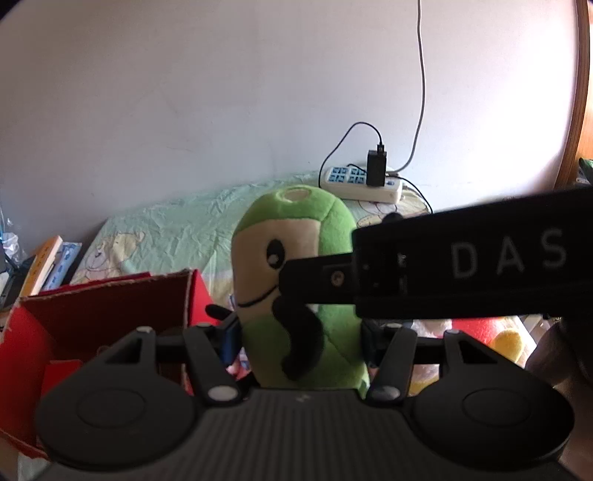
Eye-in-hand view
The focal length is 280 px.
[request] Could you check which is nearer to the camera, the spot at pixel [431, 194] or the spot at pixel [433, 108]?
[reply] spot at pixel [433, 108]
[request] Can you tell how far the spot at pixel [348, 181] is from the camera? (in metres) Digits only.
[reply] 0.556
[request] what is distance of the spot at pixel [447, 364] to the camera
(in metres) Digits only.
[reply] 0.071
